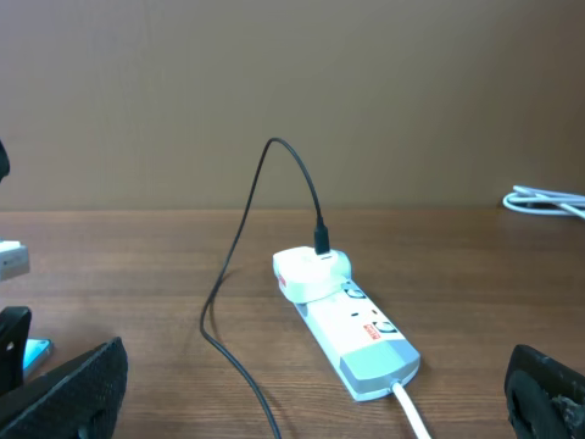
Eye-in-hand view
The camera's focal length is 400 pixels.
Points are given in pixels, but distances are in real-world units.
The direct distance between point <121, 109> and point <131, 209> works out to 16.4 cm.
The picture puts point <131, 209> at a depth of 67.3 cm.
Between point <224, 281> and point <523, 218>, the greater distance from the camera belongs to point <523, 218>.
